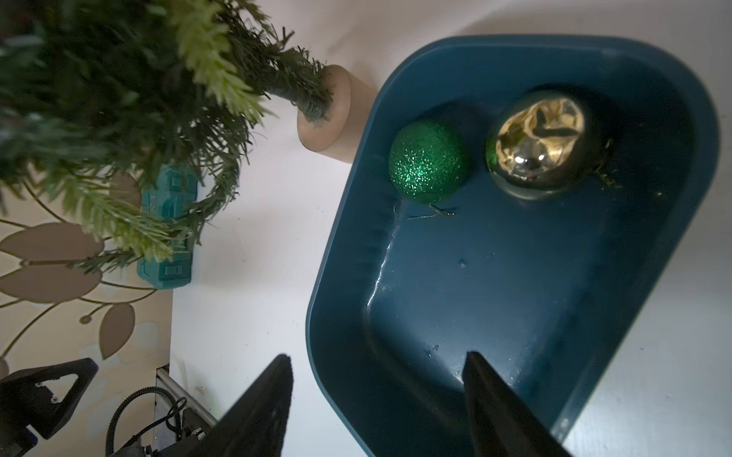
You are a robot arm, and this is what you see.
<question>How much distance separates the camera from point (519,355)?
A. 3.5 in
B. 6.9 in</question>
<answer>B</answer>
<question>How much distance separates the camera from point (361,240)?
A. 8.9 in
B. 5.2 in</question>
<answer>A</answer>
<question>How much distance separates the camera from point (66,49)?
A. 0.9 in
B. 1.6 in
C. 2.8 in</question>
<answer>C</answer>
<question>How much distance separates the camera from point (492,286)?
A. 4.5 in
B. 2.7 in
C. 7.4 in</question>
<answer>C</answer>
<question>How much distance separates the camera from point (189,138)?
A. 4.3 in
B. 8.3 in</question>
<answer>A</answer>
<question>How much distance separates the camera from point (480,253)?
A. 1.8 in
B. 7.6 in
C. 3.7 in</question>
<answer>B</answer>
